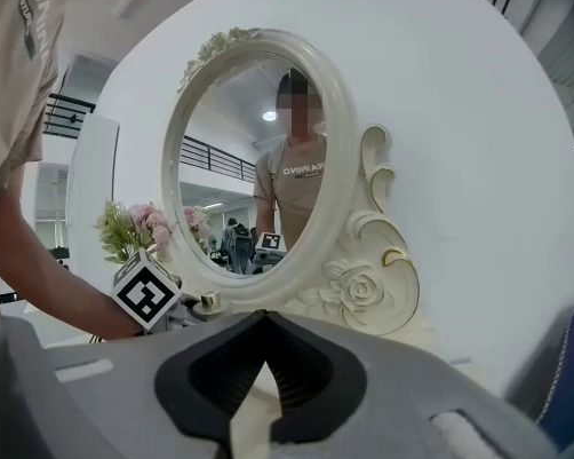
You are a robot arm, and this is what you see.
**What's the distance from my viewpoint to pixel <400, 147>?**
22.6 cm

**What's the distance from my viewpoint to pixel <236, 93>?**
36.7 cm

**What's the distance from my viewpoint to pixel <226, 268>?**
37.8 cm

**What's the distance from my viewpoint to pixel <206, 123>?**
41.0 cm

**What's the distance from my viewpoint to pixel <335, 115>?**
23.2 cm

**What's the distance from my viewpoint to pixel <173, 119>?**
39.6 cm

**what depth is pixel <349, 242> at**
24.2 cm

